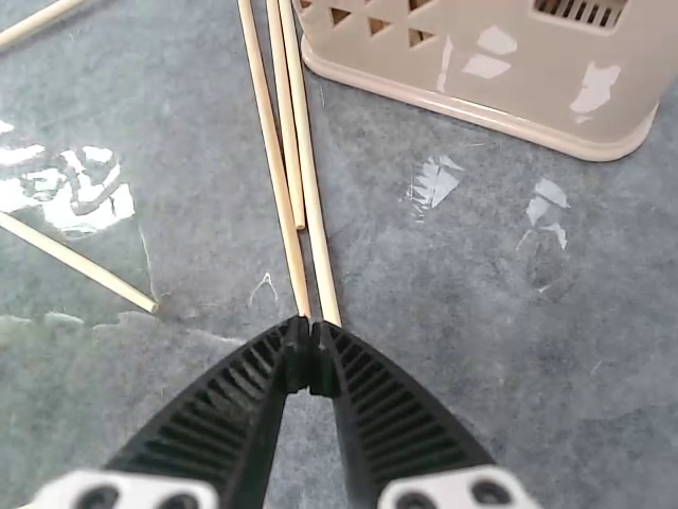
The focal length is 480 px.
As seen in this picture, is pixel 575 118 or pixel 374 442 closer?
pixel 374 442

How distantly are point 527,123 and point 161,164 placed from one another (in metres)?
0.153

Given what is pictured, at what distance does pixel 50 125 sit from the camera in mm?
228

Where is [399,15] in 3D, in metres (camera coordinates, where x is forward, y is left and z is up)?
(0.163, -0.017, 0.081)

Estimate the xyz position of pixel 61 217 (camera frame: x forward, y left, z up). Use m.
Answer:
(0.209, 0.125, 0.016)

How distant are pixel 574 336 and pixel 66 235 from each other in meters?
0.206

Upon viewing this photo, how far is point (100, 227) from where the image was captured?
8.07 inches

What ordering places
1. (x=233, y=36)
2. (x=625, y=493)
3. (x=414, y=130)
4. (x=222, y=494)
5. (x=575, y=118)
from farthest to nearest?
(x=233, y=36) > (x=414, y=130) > (x=575, y=118) > (x=625, y=493) > (x=222, y=494)

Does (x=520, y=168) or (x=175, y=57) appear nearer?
(x=520, y=168)

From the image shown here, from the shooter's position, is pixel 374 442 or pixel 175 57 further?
pixel 175 57

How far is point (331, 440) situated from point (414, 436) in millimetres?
84

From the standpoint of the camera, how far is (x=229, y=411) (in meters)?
0.093

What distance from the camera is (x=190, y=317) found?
18.6 centimetres

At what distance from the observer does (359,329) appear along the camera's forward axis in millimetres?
174

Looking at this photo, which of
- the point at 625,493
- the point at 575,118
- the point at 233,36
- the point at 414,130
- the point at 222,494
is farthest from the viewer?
the point at 233,36

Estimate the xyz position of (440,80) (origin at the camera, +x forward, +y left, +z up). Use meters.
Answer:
(0.184, -0.035, 0.067)

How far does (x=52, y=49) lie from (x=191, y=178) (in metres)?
0.118

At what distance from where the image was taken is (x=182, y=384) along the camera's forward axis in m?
0.177

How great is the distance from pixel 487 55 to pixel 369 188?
64 mm

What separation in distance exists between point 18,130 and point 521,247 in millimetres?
236

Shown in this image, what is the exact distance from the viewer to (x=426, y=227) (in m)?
0.184

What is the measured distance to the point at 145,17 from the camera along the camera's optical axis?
9.53 inches

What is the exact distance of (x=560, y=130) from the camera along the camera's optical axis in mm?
181
